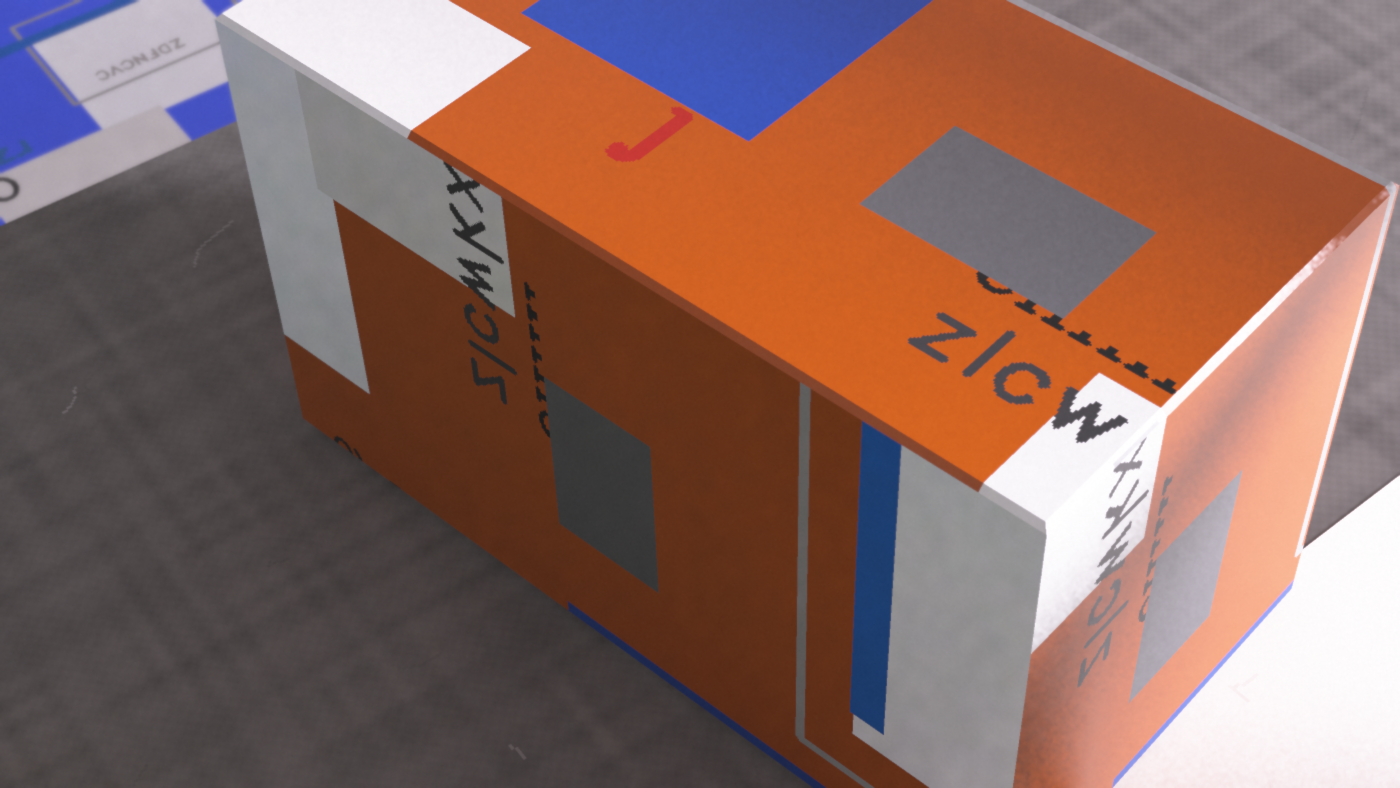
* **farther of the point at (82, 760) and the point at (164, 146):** The point at (164, 146).
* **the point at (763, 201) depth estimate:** 26.5cm.
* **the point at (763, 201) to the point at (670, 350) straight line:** 2.1cm.
